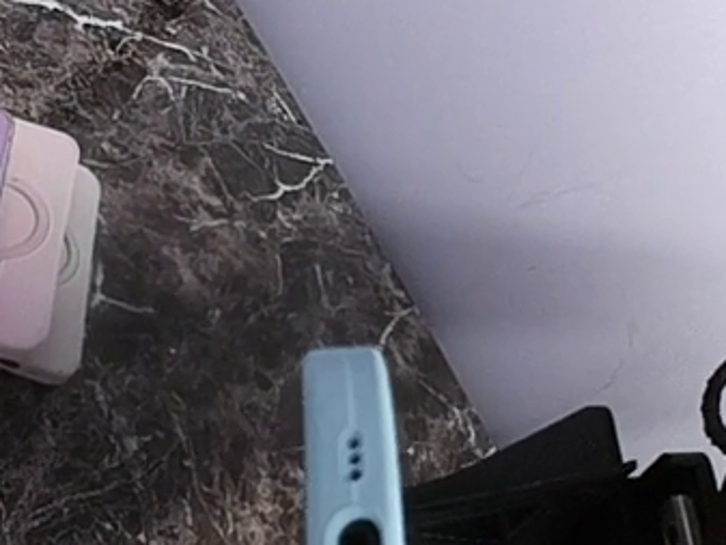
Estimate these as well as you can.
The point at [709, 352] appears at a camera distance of 0.702 m.
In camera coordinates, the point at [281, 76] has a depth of 0.776 m.
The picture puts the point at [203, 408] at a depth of 0.434 m.
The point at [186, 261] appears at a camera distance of 0.494 m.
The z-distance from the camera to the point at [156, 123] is 0.543 m.
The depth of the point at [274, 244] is 0.594 m.
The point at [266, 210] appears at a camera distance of 0.609 m.
